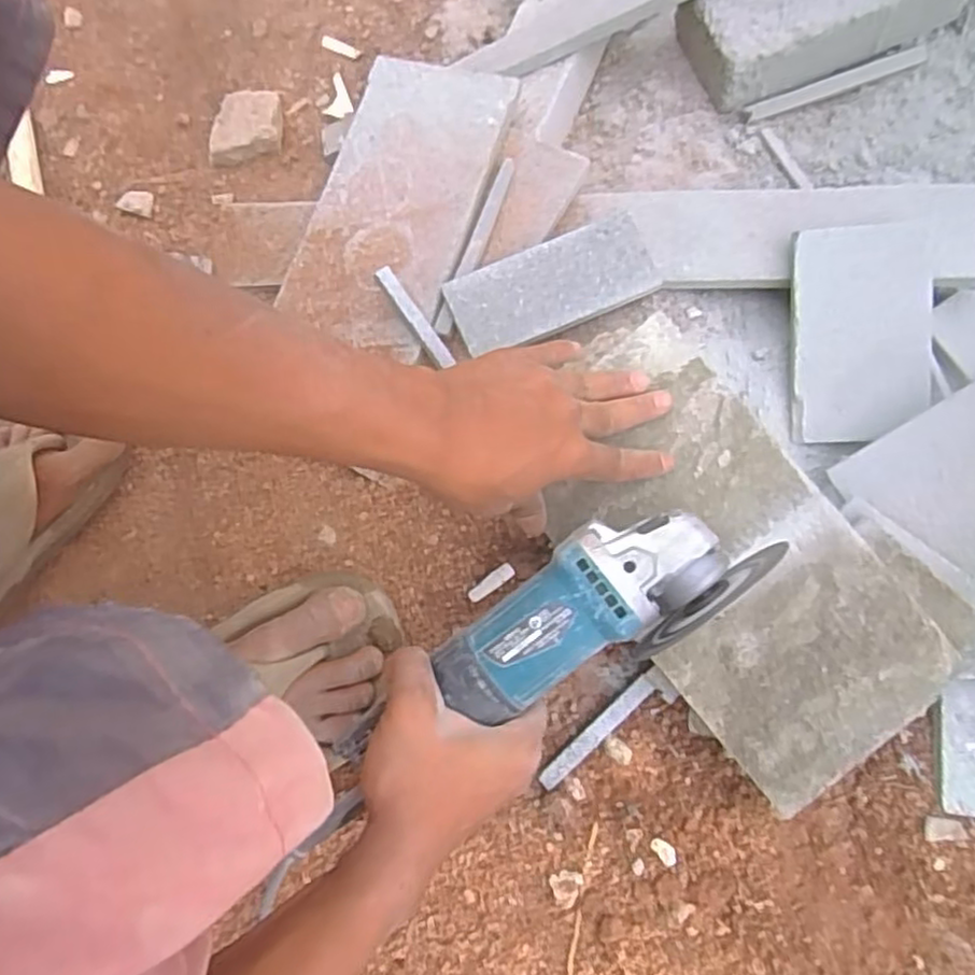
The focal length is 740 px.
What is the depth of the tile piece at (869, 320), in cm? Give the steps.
Edges: (859, 226), (864, 443)
Actual size ≈ 15.6 cm
Size in pixels = √((864 − 859)² + (443 − 226)²) = 217 px
Distance = focal length × actual size / size in pixels = 740 × 15.6 / 217 = 53.2 cm
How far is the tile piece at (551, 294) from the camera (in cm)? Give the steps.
Edges: (456, 326), (647, 249)
Actual size ≈ 15.2 cm
Size in pixels = √((647 − 456)² + (326 − 249)²) = 206 px
Distance = focal length × actual size / size in pixels = 740 × 15.2 / 206 = 54.6 cm
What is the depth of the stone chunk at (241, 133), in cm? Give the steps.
Edges: (241, 90), (241, 163)
Actual size ≈ 6.5 cm
Size in pixels = 163 − 90 = 73 px
Distance = focal length × actual size / size in pixels = 740 × 6.5 / 73 = 65.9 cm
